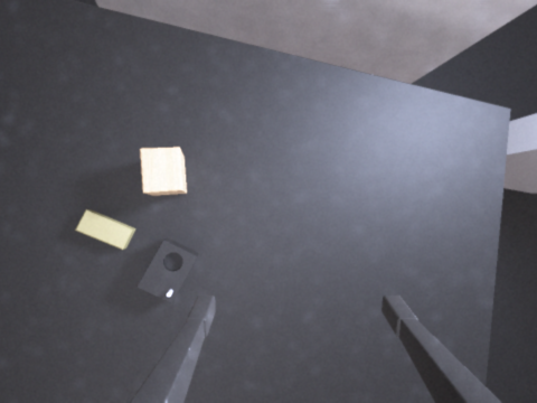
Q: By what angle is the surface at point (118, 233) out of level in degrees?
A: 0 degrees
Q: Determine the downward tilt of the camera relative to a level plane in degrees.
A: 79 degrees
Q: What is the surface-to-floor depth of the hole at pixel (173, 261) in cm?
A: 1 centimeter
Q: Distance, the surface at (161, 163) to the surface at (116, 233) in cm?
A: 11 centimeters
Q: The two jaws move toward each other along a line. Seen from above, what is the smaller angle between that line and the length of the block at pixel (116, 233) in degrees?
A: 25 degrees
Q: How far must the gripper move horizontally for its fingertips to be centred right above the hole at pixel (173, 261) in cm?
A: 9 centimeters
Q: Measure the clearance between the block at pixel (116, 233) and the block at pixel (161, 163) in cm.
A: 5 centimeters
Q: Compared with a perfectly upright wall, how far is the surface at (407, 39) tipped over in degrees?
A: 0 degrees
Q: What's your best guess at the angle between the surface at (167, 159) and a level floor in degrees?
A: 0 degrees
